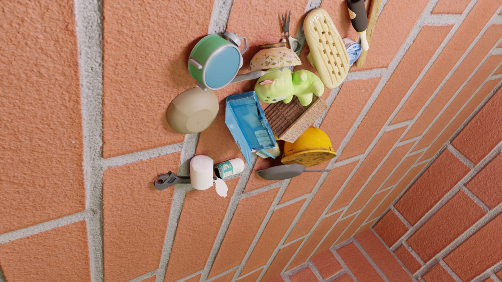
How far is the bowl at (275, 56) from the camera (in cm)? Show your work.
Opposite edges: (249, 65), (300, 59)
Actual size across the line of sight ≈ 13.5 cm
Apparent size = sqrt((300 - 249)^2 + (65 - 59)^2) = 51 px
Focal length ≈ 360 px
Distance = focal length * actual size / apparent size = 360 * 13.5 / 51 = 95.3 cm
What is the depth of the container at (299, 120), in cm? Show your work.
Opposite edges: (276, 139), (320, 97)
Actual size across the line of sight ≈ 20.0 cm
Apparent size = sqrt((320 - 276)^2 + (139 - 97)^2) = 61 px
Distance = focal length * actual size / apparent size = 360 * 20.0 / 61 = 118.0 cm
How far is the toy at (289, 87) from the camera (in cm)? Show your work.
Opposite edges: (255, 84), (324, 89)
Actual size across the line of sight ≈ 20.2 cm
Apparent size = sqrt((324 - 255)^2 + (89 - 84)^2) = 69 px
Distance = focal length * actual size / apparent size = 360 * 20.2 / 69 = 105.4 cm
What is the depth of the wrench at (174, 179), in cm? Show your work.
Opposite edges: (154, 185), (189, 176)
Actual size across the line of sight ≈ 12.5 cm
Apparent size = sqrt((189 - 154)^2 + (185 - 176)^2) = 36 px
Distance = focal length * actual size / apparent size = 360 * 12.5 / 36 = 125.0 cm
